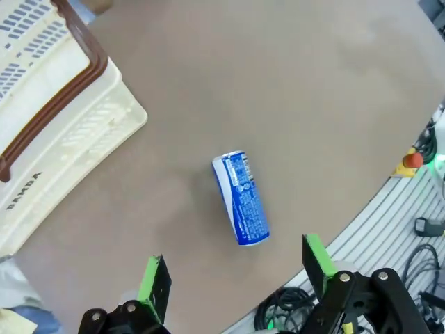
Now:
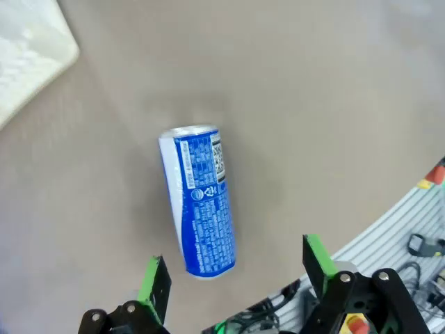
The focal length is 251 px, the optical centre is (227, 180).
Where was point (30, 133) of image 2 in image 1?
[118, 170]
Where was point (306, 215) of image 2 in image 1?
[314, 201]
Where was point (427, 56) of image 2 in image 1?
[379, 73]
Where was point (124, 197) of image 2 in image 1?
[191, 204]
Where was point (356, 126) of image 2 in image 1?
[333, 136]
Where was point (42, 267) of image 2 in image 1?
[126, 270]
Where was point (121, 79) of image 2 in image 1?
[181, 130]
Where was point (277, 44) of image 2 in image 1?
[271, 96]
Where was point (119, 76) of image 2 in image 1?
[180, 128]
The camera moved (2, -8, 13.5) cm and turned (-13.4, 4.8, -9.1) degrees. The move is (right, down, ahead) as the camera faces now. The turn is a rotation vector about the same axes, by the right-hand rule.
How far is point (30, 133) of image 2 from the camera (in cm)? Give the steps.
In image 1: (118, 170)
Lens distortion: too large to triangulate
Estimated depth ≈ 20.8 cm
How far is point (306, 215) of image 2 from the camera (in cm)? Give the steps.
In image 1: (314, 201)
Lens distortion: small
Corrected for the turn = (314, 201) rotated by (13.4, -4.8, 9.1) degrees = (292, 154)
Shift in y = 154 − 215 = -61 px
Pixels from centre = 154 − 180 = -26 px
Depth = (focal length × move down − pixels from centre × move ahead) ÷ shift = (251 × (-8) − (-26) × 13.5) ÷ (-61) = (-2008 − (-351)) ÷ (-61) = -1657 ÷ (-61) = 27.2 cm
